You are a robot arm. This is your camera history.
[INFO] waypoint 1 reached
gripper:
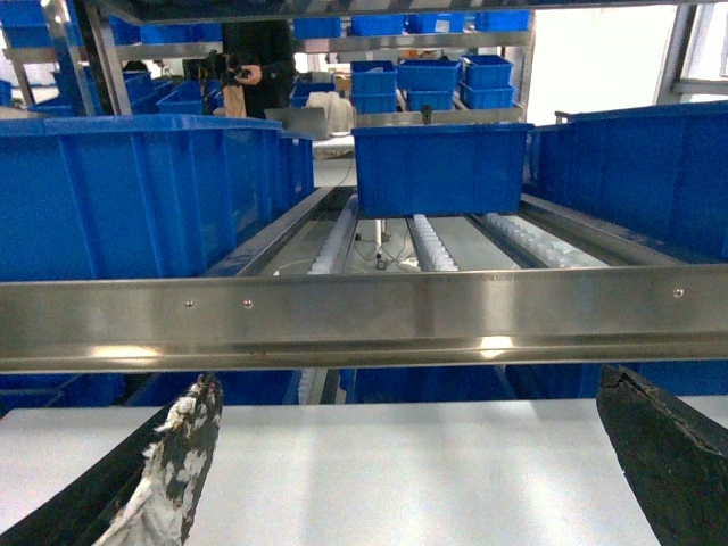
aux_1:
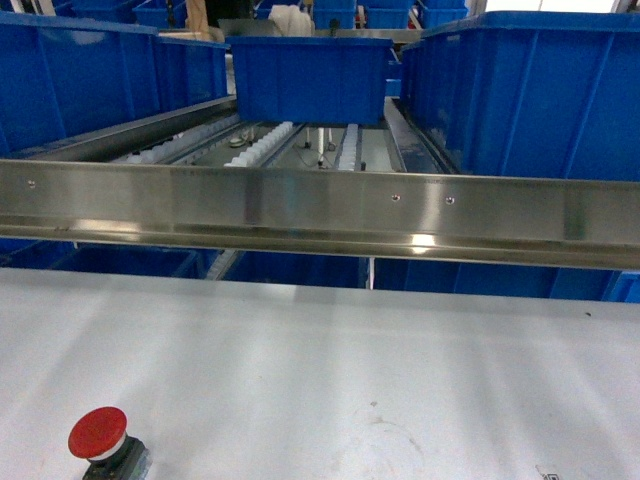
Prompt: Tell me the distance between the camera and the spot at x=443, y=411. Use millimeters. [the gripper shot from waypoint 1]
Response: Close to 515 mm.

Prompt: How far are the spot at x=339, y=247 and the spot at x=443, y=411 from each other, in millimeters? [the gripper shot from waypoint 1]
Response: About 297 mm.

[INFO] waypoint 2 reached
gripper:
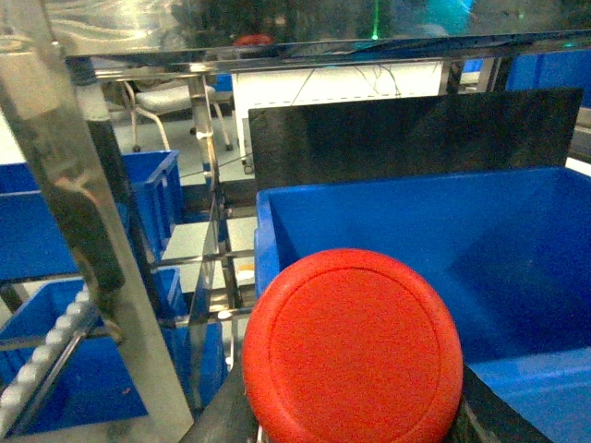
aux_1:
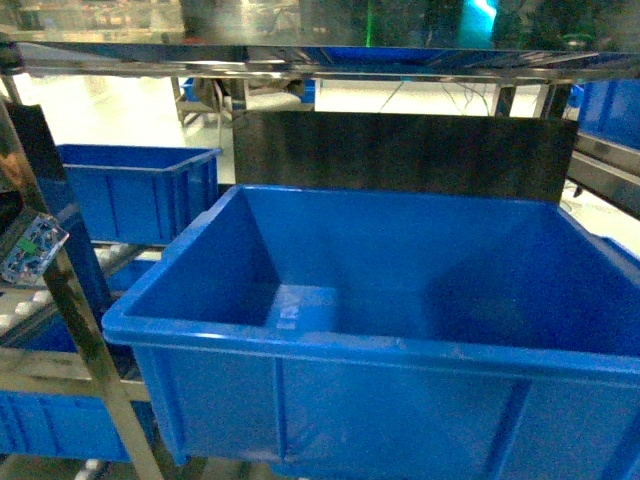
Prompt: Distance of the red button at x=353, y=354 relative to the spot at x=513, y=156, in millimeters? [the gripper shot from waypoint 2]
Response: About 591 mm.

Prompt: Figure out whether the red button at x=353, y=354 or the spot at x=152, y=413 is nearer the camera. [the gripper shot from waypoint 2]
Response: The red button at x=353, y=354.

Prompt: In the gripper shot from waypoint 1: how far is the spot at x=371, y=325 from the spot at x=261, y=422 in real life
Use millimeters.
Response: Just about 176 mm.

